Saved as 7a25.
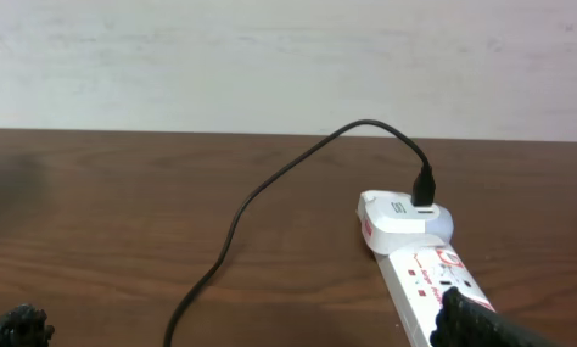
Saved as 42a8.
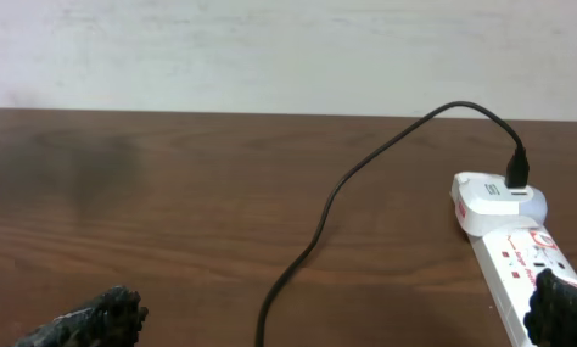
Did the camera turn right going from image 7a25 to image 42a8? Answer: no
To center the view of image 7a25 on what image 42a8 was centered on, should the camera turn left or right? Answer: left
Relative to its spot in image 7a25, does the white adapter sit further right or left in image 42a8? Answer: right
